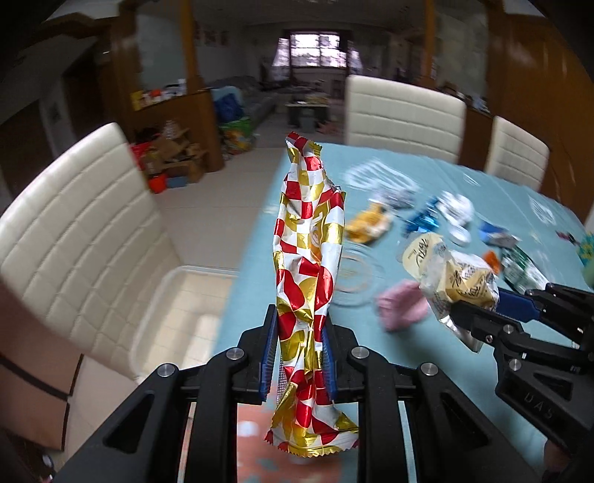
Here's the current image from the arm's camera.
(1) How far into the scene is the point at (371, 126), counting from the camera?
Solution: 58.9cm.
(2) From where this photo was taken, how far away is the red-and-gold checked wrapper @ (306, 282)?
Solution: 11.9cm.
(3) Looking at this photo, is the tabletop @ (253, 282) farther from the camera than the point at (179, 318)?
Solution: No.
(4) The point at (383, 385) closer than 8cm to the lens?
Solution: Yes.
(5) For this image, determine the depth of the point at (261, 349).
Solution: 8.2cm.
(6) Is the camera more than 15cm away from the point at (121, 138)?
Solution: Yes.
